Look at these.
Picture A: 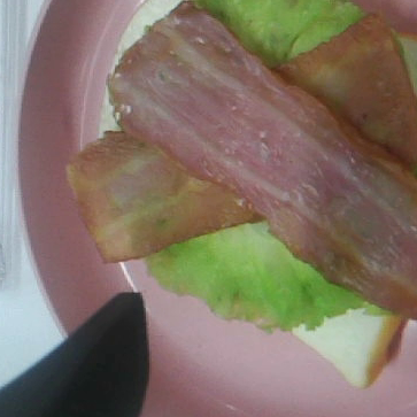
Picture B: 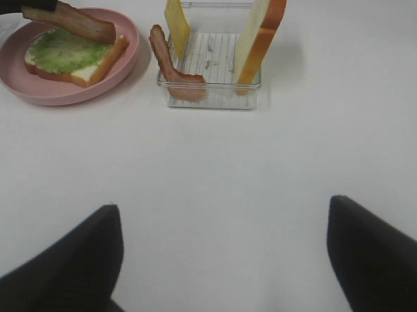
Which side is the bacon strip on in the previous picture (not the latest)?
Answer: Right
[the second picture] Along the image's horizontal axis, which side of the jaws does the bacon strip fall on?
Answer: Left
